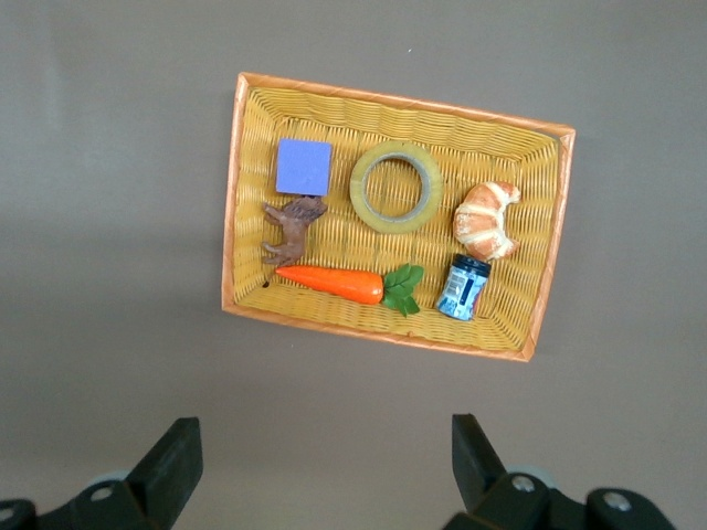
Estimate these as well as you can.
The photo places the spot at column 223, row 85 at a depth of 544 millimeters.
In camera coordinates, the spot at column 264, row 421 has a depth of 612 millimeters.
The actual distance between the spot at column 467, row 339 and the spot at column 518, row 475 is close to 450 millimeters.
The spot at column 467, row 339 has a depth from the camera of 544 millimeters.
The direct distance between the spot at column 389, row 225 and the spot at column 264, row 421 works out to 334 millimeters.
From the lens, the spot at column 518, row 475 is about 108 millimeters away.
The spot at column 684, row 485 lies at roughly 618 millimeters from the camera.
